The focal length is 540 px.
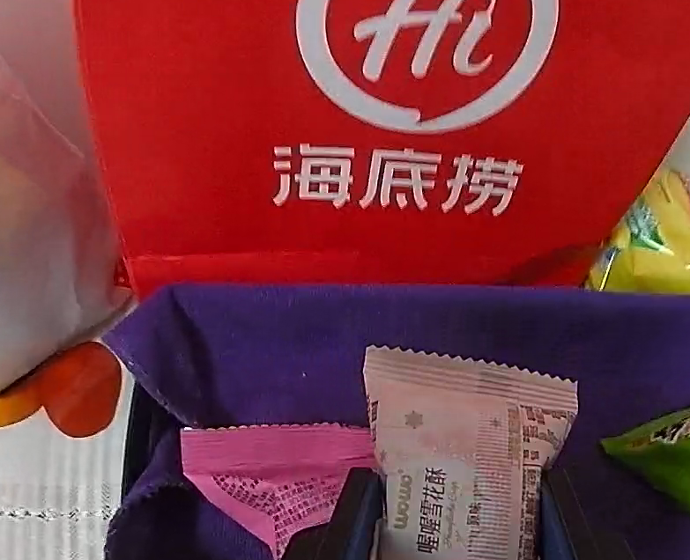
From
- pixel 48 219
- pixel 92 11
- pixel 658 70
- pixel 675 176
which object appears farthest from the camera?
pixel 675 176

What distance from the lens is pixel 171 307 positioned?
219 millimetres

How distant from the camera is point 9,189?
0.184 meters

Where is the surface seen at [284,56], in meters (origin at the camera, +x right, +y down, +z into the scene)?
(-0.022, -0.071, 0.163)

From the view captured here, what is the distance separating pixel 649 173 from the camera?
0.204m

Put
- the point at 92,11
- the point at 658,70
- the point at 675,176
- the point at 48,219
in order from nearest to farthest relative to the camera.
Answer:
the point at 92,11 < the point at 658,70 < the point at 48,219 < the point at 675,176

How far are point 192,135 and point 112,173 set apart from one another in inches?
1.38

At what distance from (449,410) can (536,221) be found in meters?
0.128

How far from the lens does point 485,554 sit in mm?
98

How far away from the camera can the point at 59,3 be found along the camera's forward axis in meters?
0.225

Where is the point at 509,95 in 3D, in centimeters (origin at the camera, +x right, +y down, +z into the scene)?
(5.5, -6.6, 17.7)

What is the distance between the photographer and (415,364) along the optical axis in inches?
5.31

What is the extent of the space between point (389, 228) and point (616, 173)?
0.098 m

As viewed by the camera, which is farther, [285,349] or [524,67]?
[285,349]

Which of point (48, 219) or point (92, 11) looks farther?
point (48, 219)

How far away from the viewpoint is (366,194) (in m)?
0.207

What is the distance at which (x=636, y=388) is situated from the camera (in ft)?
0.803

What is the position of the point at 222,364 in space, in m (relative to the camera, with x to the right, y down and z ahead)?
(-0.055, 0.036, 0.234)

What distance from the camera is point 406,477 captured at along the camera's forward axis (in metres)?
0.110

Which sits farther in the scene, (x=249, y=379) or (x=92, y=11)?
(x=249, y=379)

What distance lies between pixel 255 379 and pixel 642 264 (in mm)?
209

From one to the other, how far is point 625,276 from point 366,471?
214 millimetres

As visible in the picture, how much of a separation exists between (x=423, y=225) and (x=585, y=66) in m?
0.091
